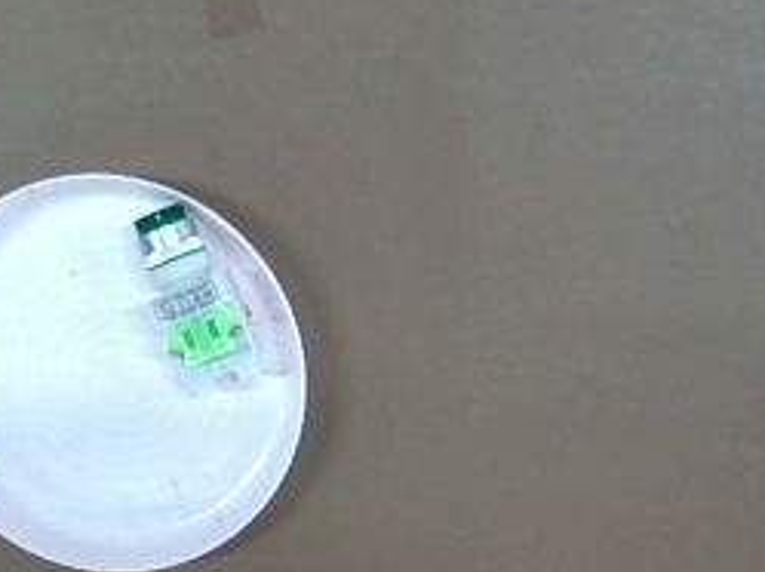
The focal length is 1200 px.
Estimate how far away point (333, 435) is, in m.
0.56
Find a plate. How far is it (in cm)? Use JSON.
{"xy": [62, 419], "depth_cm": 56.8}
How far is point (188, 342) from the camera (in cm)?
52.5
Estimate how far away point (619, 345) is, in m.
0.55
